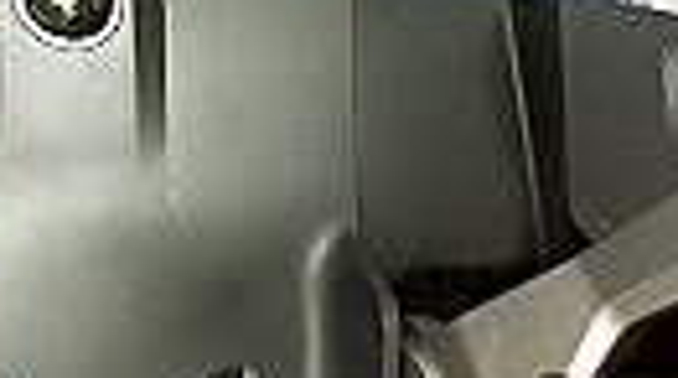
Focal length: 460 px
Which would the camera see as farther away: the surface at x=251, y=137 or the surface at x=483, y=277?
The surface at x=483, y=277.
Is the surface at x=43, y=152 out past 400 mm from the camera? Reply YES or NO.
NO.
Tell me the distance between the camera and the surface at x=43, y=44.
232 mm.
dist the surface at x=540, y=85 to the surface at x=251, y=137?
267 mm.
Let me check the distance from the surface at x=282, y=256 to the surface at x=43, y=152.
147 mm.
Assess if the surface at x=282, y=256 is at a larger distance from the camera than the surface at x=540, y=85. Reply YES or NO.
NO.
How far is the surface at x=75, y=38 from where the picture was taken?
237 mm.
